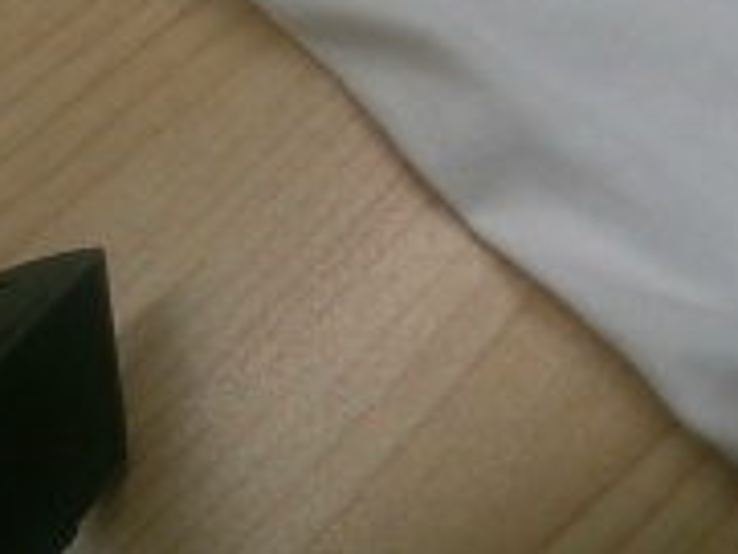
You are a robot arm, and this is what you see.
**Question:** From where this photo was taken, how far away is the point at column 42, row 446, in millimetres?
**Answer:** Approx. 75 mm

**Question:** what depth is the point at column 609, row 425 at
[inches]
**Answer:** Approx. 4.0 in

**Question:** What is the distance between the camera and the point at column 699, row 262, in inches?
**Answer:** Approx. 4.1 in

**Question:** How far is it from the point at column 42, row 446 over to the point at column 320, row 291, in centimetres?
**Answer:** Approx. 4.0 cm

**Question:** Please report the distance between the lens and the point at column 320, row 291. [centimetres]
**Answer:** Approx. 10.7 cm

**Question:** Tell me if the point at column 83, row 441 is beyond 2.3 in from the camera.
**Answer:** Yes

